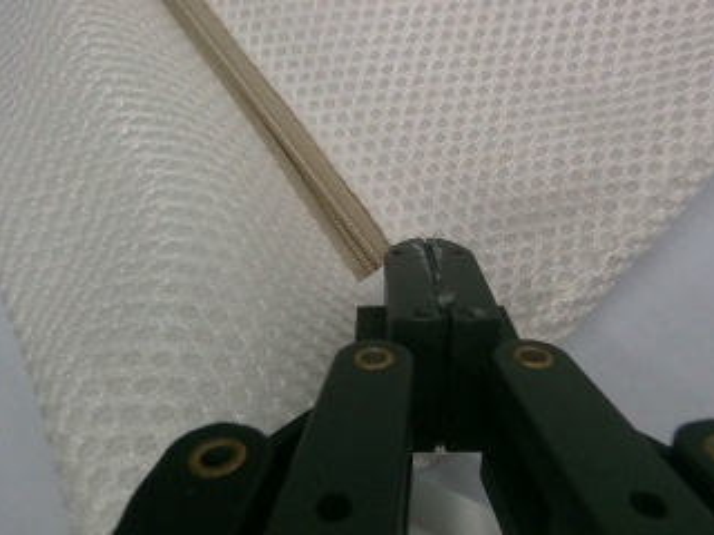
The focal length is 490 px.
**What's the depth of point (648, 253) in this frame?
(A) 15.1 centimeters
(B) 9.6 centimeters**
B

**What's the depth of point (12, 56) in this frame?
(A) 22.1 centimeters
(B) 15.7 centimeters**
B

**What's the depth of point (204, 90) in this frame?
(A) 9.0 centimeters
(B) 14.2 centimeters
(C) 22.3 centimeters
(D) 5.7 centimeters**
B

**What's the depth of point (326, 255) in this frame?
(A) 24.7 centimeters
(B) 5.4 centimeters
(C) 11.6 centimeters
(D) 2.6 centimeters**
C

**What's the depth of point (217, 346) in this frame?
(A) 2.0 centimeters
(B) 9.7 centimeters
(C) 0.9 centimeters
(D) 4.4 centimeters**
B

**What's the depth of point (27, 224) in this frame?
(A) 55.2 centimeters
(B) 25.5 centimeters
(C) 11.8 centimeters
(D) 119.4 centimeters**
C

